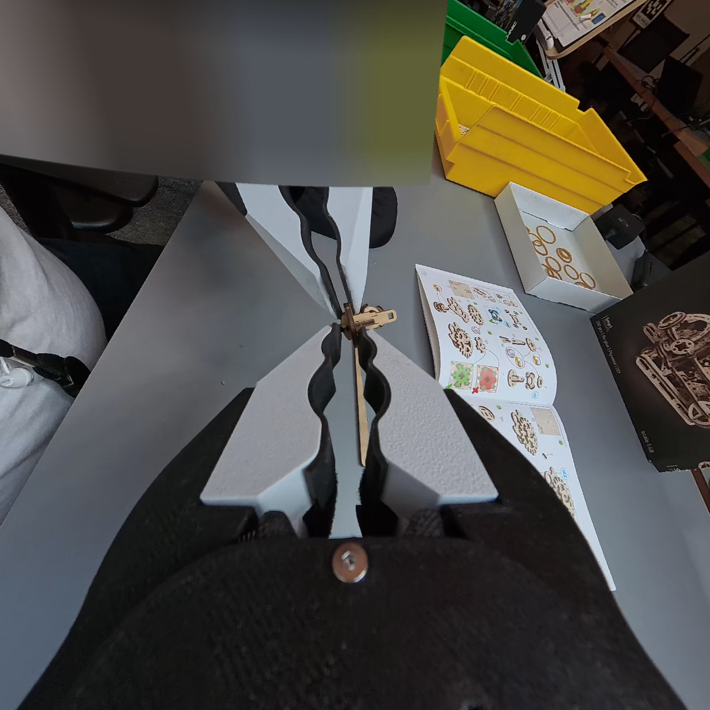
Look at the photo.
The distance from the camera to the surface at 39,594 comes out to 137mm.
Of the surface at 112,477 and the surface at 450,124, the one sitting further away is the surface at 450,124.
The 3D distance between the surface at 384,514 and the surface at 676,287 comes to 396mm.
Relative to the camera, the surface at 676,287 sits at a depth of 324mm.
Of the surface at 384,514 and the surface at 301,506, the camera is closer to the surface at 301,506.
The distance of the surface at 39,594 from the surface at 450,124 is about 588mm.
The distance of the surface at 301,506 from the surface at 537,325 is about 382mm.
